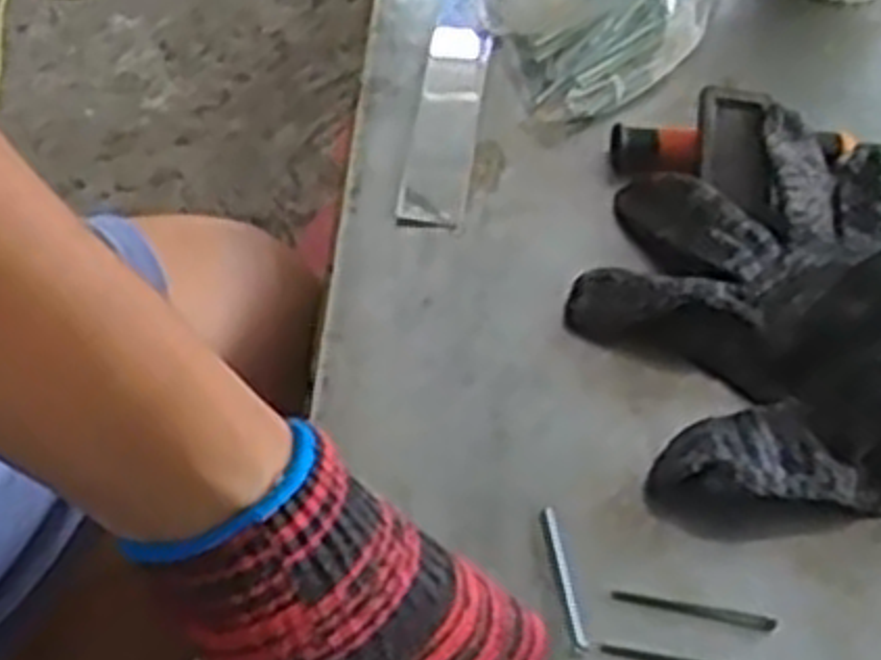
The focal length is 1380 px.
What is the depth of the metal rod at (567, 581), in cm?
44.3
